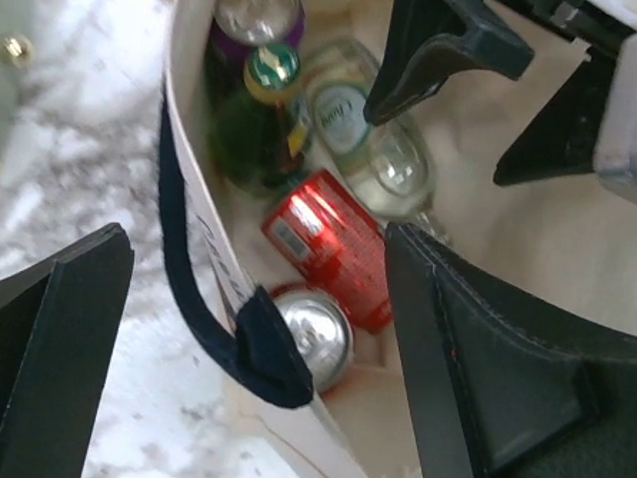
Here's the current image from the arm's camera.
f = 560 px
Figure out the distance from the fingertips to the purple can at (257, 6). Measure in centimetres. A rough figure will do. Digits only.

23

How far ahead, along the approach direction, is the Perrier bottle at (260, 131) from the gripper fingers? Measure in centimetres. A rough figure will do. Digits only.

13

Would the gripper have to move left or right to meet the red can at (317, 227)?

right

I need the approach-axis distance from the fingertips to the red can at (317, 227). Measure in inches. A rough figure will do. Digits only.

5

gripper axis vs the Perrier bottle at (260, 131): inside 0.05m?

no

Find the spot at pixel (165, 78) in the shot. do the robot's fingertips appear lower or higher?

lower

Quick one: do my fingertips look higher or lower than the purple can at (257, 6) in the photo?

lower

